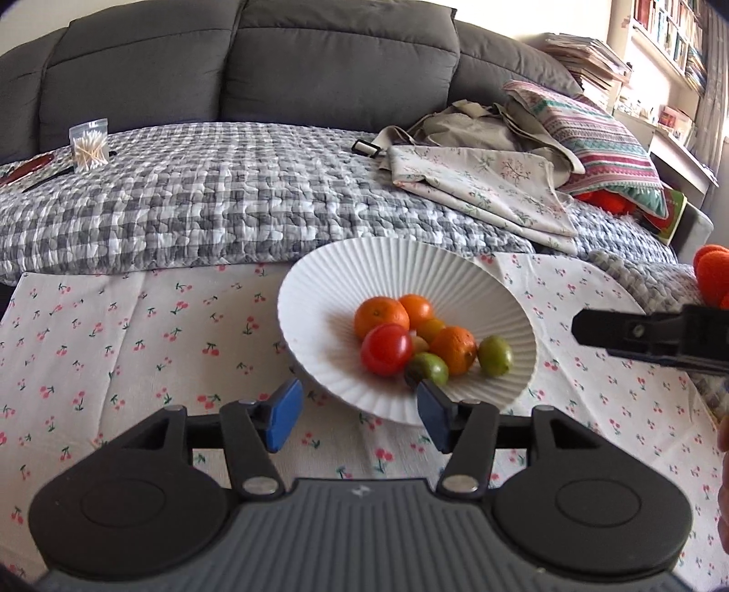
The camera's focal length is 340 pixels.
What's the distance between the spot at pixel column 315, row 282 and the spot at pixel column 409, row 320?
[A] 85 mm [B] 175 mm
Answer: A
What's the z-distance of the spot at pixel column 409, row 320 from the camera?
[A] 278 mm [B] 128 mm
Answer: A
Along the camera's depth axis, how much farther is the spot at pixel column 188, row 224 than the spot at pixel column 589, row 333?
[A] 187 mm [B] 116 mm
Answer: A
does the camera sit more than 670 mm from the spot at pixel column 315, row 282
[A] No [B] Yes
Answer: A
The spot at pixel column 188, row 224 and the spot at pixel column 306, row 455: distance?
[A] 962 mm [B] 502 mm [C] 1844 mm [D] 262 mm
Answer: D
